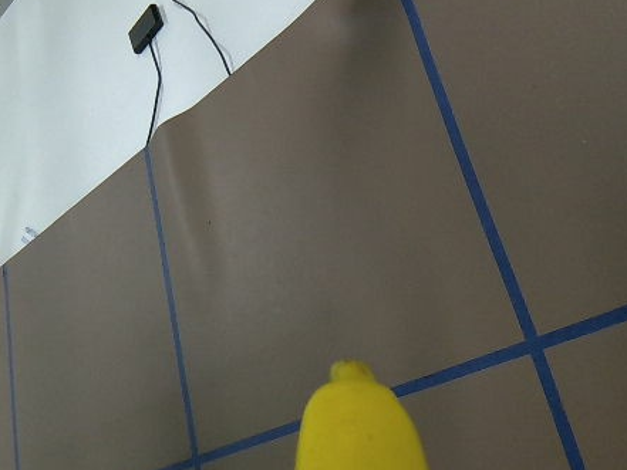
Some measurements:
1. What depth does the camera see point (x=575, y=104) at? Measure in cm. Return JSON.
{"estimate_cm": 48.9}
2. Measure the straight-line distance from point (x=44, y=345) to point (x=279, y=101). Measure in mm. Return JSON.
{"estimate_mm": 534}
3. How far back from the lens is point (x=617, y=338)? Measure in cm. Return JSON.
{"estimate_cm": 44.5}
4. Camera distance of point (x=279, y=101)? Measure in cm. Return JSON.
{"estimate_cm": 70.1}
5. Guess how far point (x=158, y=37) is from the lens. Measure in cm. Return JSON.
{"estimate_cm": 106.9}
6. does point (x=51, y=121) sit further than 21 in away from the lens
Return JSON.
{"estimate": true}
